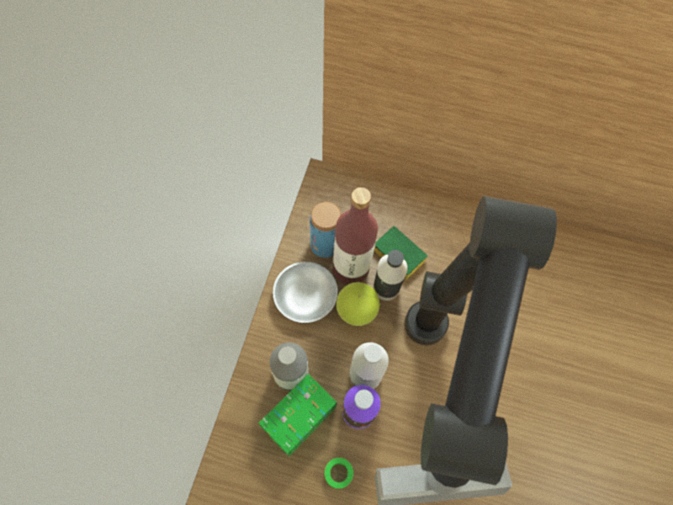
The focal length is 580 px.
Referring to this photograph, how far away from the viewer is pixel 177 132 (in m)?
2.18

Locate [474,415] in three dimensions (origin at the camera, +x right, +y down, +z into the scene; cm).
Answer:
(13.0, 15.3, 54.6)

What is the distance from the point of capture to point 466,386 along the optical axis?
0.55 meters

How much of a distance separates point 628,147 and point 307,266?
701 mm

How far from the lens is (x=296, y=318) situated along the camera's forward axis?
1.14 metres

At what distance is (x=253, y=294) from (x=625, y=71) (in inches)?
50.59

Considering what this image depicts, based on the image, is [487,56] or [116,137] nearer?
[487,56]

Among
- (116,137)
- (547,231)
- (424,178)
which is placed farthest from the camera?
(116,137)

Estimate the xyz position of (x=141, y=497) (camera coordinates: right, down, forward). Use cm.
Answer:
(-56.0, 70.5, 166.9)

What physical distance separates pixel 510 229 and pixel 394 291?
0.58m

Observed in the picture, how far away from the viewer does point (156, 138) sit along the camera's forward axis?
2.17 metres

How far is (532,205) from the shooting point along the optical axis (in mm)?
583

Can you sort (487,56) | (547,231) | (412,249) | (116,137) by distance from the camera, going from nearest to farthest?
(547,231), (487,56), (412,249), (116,137)

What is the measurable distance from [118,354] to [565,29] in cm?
154.2

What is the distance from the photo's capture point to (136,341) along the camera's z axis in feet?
6.08

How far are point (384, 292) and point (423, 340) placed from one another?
0.12m

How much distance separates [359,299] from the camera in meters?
1.10

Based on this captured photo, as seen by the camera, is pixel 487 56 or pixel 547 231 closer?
pixel 547 231

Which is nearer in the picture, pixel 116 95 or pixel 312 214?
pixel 312 214

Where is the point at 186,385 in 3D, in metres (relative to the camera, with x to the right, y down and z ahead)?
(-0.466, 0.414, 1.802)

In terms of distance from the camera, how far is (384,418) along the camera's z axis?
1.08m

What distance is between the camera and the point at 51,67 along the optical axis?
2290 mm

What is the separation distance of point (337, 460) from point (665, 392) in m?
0.65
